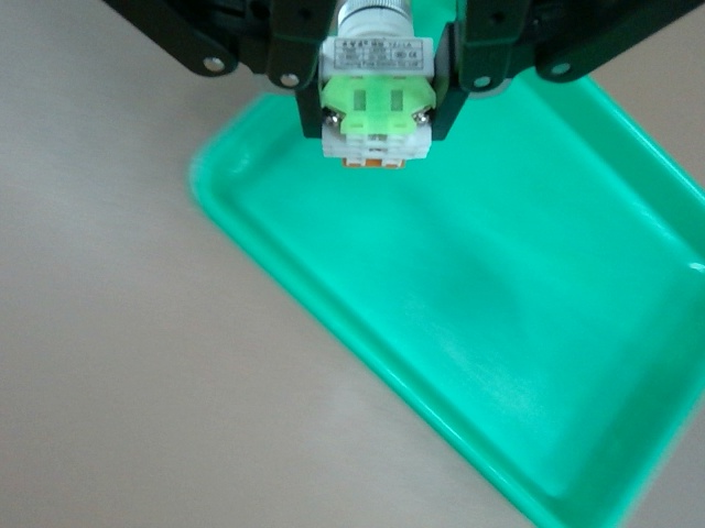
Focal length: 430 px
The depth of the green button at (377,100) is 133mm.
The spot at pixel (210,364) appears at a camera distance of 252mm.
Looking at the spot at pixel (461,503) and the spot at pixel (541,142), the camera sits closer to the spot at pixel (461,503).
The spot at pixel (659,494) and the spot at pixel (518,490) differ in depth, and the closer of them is the spot at pixel (518,490).
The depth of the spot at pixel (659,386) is 286mm.
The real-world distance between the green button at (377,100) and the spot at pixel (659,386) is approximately 287mm.
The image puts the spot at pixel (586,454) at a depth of 280mm.
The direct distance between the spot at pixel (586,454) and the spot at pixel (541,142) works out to 217mm.
